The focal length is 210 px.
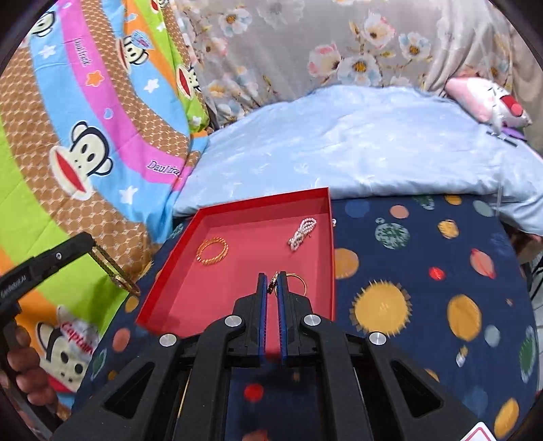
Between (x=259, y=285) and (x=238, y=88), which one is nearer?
(x=259, y=285)

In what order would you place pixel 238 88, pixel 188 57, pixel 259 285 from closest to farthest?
1. pixel 259 285
2. pixel 188 57
3. pixel 238 88

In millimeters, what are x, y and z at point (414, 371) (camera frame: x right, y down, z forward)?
(46, 47, 45)

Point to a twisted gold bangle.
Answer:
(213,250)

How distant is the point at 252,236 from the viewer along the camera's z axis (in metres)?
0.350

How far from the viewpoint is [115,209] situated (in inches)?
16.11

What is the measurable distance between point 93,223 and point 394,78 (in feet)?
4.200

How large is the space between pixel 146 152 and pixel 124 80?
32.4 cm

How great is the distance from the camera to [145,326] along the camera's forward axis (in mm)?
223

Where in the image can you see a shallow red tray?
[326,217]

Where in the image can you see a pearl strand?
(302, 234)

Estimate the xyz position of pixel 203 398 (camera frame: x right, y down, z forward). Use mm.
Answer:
(-19, 46, 41)

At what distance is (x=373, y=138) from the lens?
1.459 feet

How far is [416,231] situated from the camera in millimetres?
255

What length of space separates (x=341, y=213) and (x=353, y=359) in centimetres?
28.9

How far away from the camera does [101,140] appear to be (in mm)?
399

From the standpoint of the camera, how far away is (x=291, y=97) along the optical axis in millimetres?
942

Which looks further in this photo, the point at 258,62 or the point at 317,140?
the point at 258,62

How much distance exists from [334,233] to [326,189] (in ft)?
0.223

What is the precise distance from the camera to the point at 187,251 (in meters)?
0.339
